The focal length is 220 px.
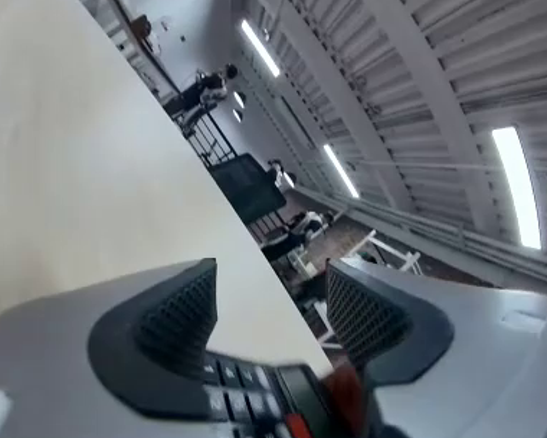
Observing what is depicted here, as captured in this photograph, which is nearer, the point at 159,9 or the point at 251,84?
the point at 159,9

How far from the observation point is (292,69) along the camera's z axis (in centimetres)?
384.1

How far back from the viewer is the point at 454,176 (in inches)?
95.60

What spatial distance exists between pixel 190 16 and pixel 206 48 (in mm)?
1091

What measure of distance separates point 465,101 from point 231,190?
96.75 inches

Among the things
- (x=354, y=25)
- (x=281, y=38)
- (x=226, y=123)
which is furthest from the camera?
(x=226, y=123)

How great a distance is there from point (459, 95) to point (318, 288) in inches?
100.00

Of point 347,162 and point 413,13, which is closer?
point 413,13

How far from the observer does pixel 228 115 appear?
4.69 m

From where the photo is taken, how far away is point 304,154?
4.73 meters

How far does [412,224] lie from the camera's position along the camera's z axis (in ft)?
11.07

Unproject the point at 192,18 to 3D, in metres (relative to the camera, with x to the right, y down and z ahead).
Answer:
(-1.704, -3.922, 2.945)

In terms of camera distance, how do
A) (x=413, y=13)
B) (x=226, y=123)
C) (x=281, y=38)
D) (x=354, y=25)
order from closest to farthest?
(x=413, y=13) < (x=354, y=25) < (x=281, y=38) < (x=226, y=123)

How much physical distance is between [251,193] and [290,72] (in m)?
3.99

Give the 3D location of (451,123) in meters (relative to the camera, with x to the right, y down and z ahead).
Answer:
(1.892, -0.879, 1.733)

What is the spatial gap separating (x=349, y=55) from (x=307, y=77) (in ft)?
4.63

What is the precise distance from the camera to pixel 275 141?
15.760 ft

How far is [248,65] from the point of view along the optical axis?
13.141 ft

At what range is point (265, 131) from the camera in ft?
15.42

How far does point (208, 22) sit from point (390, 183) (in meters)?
5.17

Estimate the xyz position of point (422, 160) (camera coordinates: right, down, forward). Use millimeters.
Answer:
(2241, -754, 2783)

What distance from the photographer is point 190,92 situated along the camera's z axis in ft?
8.10

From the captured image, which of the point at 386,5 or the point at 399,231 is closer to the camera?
the point at 386,5
